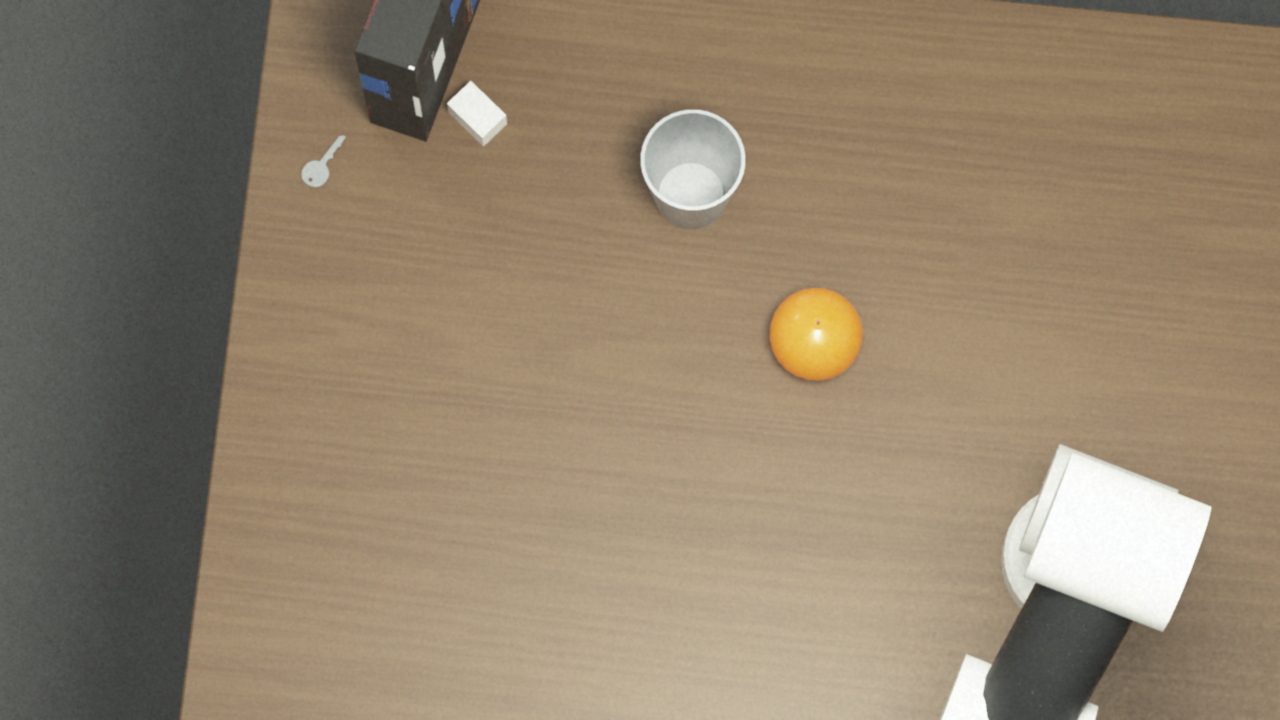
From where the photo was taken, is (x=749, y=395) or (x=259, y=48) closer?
(x=749, y=395)

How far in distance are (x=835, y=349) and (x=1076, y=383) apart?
22.9 centimetres

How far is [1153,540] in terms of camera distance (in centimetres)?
276.5

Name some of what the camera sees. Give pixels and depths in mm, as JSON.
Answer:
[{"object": "block", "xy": [477, 113], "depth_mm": 3548}]

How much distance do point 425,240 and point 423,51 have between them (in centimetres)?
23.1

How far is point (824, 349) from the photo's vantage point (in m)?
3.45

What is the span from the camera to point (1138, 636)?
11.370ft

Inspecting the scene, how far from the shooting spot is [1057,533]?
9.089 feet

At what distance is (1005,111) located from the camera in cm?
357.9

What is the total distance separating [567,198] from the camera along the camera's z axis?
3558 millimetres

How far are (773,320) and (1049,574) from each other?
0.74 metres

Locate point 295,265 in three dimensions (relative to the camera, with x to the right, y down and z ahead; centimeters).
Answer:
(-30.9, -8.5, 354.3)

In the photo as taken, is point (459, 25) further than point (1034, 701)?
Yes

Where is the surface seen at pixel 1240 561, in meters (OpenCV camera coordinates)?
(0.530, 0.178, 3.482)

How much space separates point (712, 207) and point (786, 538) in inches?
11.85

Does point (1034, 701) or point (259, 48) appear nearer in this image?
point (1034, 701)

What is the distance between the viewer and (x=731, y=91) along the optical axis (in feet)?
11.75

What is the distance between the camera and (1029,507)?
136.10 inches
